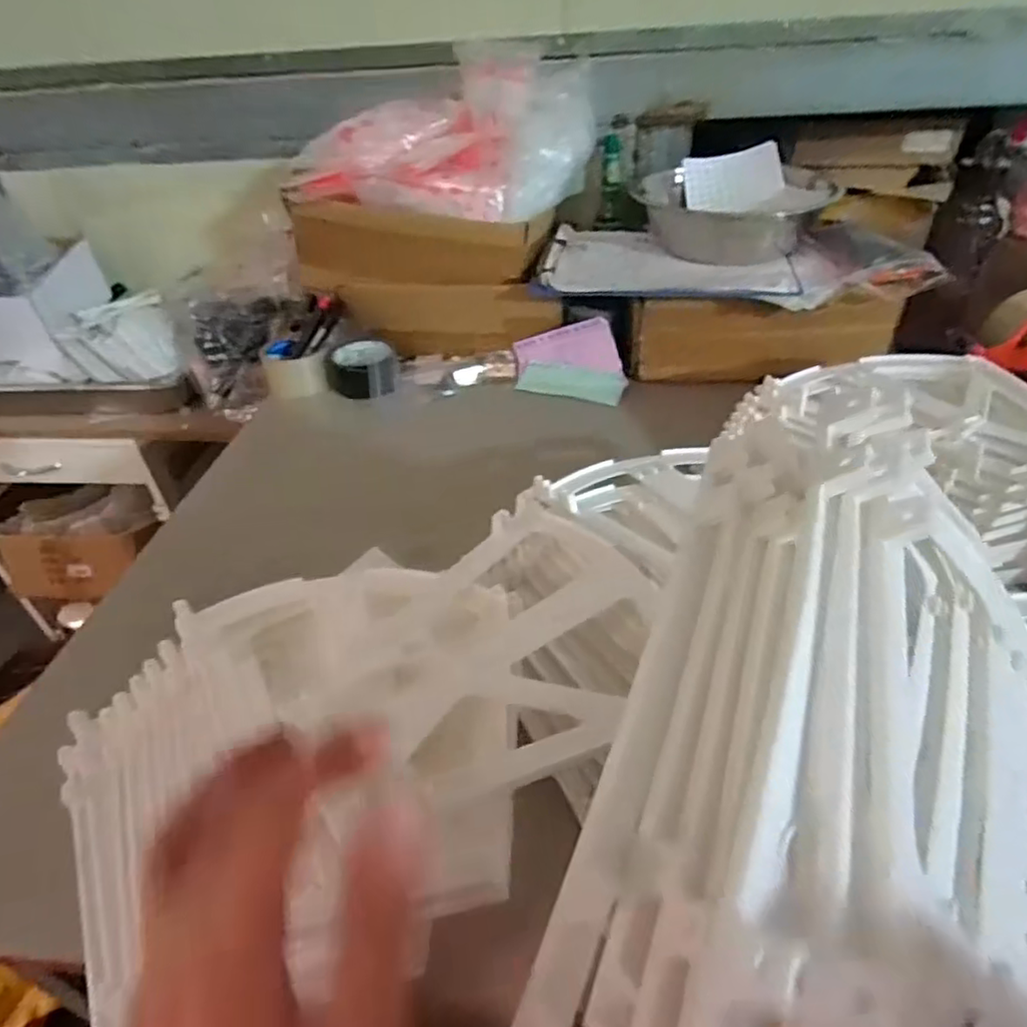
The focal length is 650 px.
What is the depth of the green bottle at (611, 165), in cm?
93.6
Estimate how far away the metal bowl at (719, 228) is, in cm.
81.9
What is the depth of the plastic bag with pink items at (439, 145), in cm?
83.1
